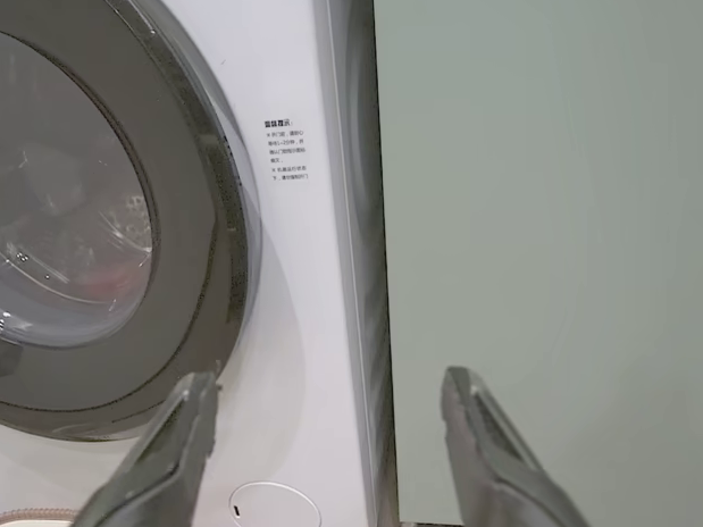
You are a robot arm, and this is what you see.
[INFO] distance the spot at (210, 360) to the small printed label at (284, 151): 8.0 in
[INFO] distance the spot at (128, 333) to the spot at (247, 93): 10.2 in
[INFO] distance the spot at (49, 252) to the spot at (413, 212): 14.8 in
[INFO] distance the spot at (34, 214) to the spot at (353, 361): 13.7 in
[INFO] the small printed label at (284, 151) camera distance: 17.4 in
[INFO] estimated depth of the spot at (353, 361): 20.8 in
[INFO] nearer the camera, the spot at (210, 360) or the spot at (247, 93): The spot at (247, 93)
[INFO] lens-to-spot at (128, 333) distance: 20.7 in
